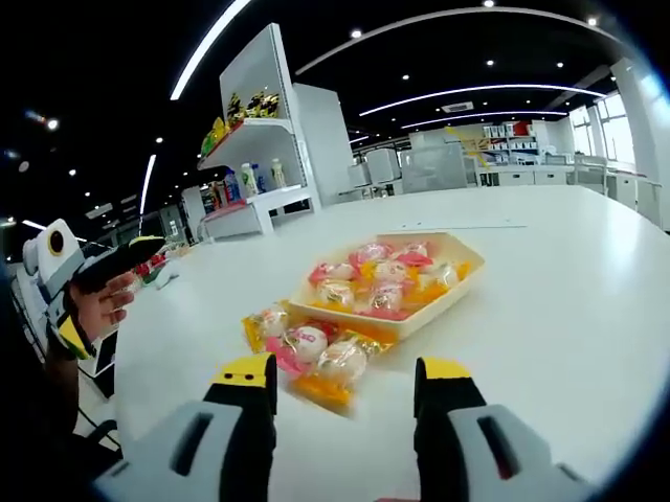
Prompt: Going by depth from the camera, is the spot at (210,242) the nearer one relative to the spot at (238,335)?
A. Yes
B. No
Response: B

Prompt: Give the depth of the spot at (199,290) relative to the camera.
A. 417 mm
B. 875 mm
Response: A

Prompt: Judging by depth only, is the spot at (305,111) nearer to the viewer than the spot at (308,393)?
A. Yes
B. No
Response: B

